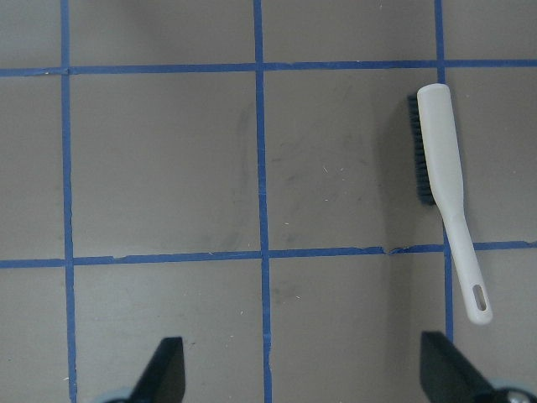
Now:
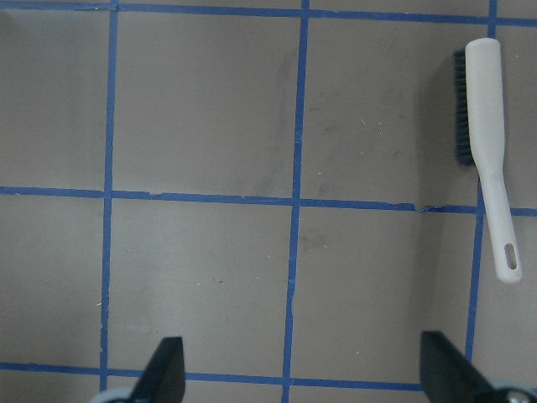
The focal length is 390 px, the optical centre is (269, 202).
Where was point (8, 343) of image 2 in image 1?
out of view
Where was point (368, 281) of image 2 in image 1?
[344, 329]
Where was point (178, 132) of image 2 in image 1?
[139, 192]
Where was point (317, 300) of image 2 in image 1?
[294, 352]
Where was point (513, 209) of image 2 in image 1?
[478, 245]
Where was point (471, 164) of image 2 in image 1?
[434, 205]
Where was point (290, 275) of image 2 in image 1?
[265, 330]
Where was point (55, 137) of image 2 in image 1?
[10, 206]
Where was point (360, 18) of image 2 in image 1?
[313, 68]
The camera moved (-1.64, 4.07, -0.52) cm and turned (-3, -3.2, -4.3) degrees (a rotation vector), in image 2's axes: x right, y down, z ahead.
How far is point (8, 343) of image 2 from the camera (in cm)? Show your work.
Match in image 1: out of view, so can't triangulate
Depth by eye ~ 52.0 cm
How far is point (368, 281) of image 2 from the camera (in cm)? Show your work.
Match in image 1: (344, 329)
Lens distortion: small
With the camera's turn undone = (344, 329) rotated by (3, 3.2, 4.3) degrees = (356, 314)
Parallax in y = 314 - 281 = 33 px
Pixels from centre = 314 - 202 = 112 px
Depth = (focal length * move down - pixels from centre * move ahead) / parallax = (390 * 4.07 - 112 * (-0.52)) / 33 = (1587.3 - (-58.24)) / 33 = 1645.54 / 33 = 49.9 cm
